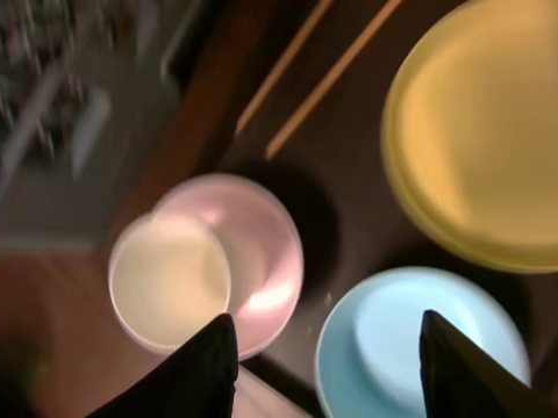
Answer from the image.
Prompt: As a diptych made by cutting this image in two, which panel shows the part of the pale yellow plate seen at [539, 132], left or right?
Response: right

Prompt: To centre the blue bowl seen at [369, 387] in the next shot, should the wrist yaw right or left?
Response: right

